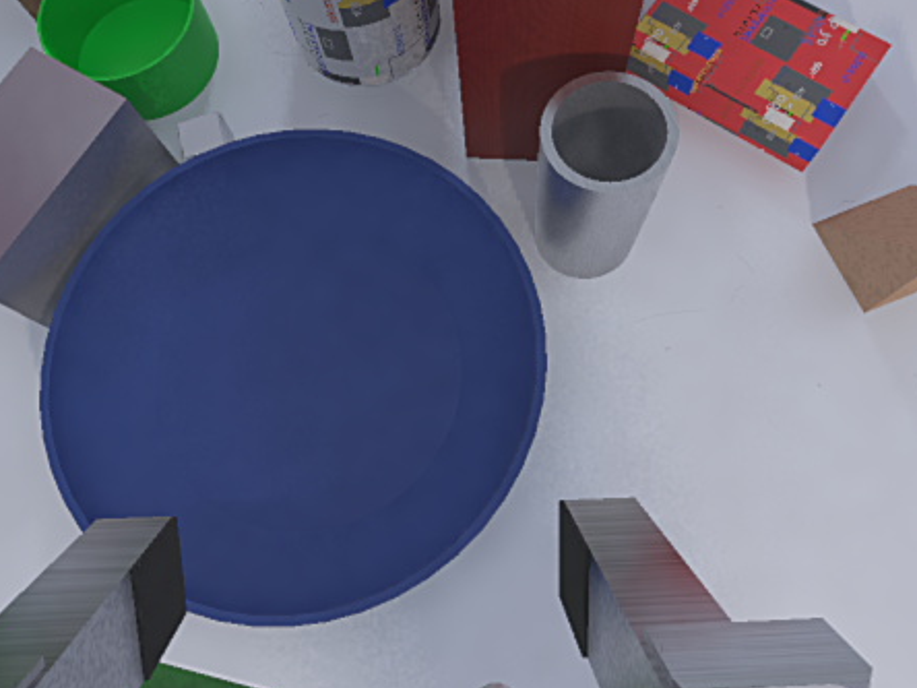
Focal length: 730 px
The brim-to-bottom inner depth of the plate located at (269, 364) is 2.7 cm.
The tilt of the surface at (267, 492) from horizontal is 0°.
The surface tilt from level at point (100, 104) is 0°.
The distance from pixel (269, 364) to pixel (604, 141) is 17.3 cm.
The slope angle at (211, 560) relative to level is 34°.
